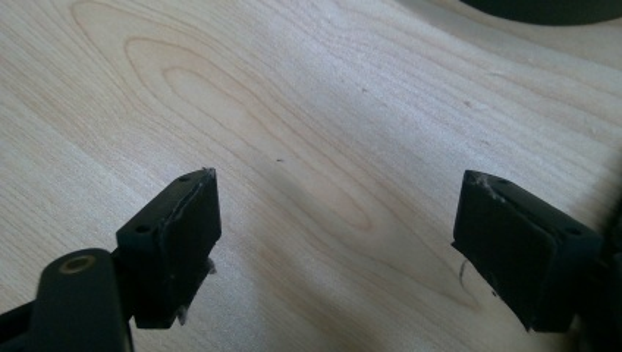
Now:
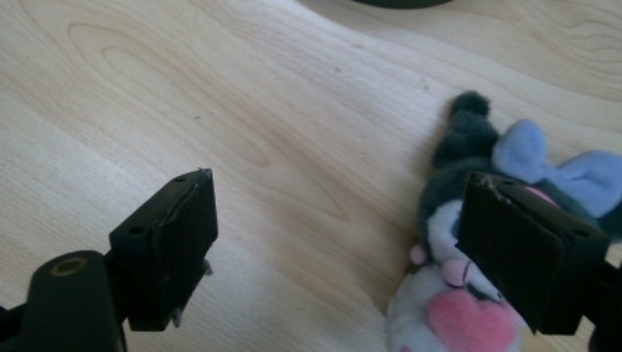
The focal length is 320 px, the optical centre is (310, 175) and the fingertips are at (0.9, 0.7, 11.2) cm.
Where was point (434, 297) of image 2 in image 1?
out of view
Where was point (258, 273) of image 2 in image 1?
out of view
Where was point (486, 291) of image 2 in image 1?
out of view
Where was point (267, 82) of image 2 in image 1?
[374, 117]
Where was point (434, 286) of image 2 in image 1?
out of view
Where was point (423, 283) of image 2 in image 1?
out of view
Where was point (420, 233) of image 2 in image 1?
out of view
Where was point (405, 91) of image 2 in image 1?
[562, 135]
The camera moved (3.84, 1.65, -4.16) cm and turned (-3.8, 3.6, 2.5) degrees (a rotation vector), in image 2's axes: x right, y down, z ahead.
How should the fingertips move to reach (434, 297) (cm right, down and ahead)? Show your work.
Same point in image 1: out of view, so can't triangulate
Depth ≈ 12.3 cm
Right of the camera = (x − centre x) × depth / focal length = (434 − 310) × 12.3 / 320 = 4.8 cm
Down from the camera = (y − centre y) × depth / focal length = (297 − 175) × 12.3 / 320 = 4.7 cm
Offset = (right, down, depth) − fingertips = (4.8, 4.7, 12.3) − (0.9, 0.7, 11.2) = (3.9, 4.0, 1.1) cm
If I closed now, would that point be between the fingertips? no
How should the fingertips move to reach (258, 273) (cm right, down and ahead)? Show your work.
Same point in image 1: out of view, so can't triangulate
Depth ≈ 16.5 cm
Right of the camera = (x − centre x) × depth / focal length = (258 − 310) × 16.5 / 320 = -2.7 cm
Down from the camera = (y − centre y) × depth / focal length = (273 − 175) × 16.5 / 320 = 5.1 cm
Offset = (right, down, depth) − fingertips = (-2.7, 5.1, 16.5) − (0.9, 0.7, 11.2) = (-3.6, 4.4, 5.3) cm
If I closed now, would that point be between the fingertips? no
